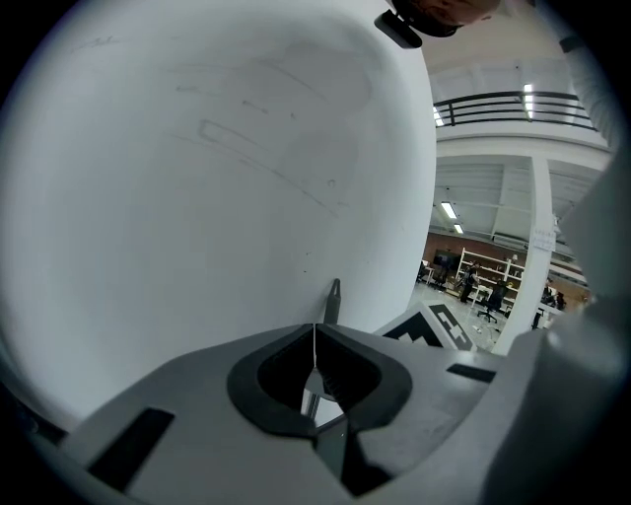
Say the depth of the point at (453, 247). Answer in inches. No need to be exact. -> Relative to the camera, the point at (453, 247) sits at a depth of 187 inches.
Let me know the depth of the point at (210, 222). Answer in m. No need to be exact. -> The point at (210, 222) sits 0.11 meters from the camera.
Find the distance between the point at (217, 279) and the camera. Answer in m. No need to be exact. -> The point at (217, 279) is at a depth of 0.12 meters.
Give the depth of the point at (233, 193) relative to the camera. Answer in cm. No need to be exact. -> From the lens, the point at (233, 193) is about 12 centimeters away.
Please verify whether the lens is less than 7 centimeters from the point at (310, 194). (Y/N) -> N.
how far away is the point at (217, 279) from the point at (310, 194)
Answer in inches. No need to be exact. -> The distance from the point at (310, 194) to the point at (217, 279) is 5 inches.
